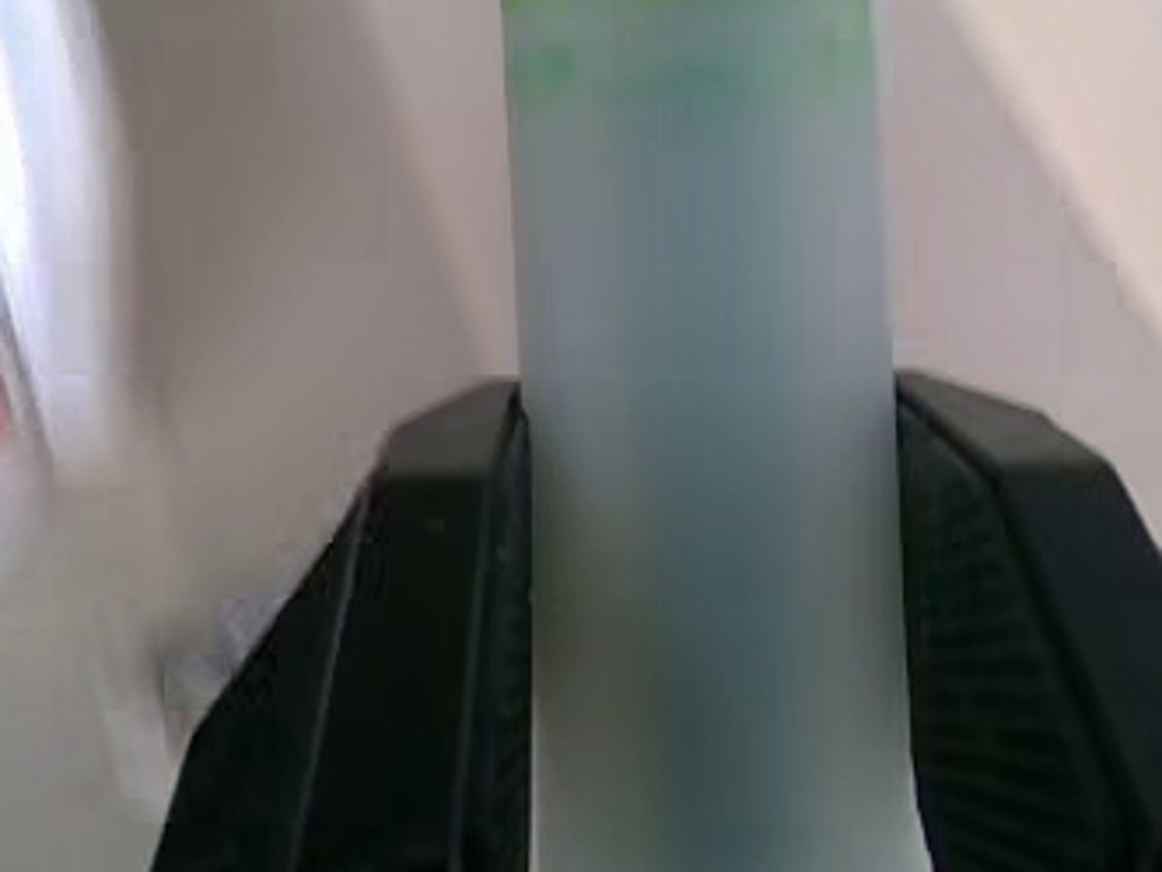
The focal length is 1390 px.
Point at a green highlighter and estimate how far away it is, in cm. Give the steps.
Position in the image: (733, 852)
Opposite edges: (524, 339), (884, 324)
Apparent size = √((884 - 524)² + (339 - 324)²) = 360 px
Actual size ≈ 2.3 cm
Depth = focal length · actual size / apparent size = 1390 · 2.3 / 360 = 8.9 cm
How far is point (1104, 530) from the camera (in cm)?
7.0
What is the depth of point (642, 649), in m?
0.085
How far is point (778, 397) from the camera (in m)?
0.085
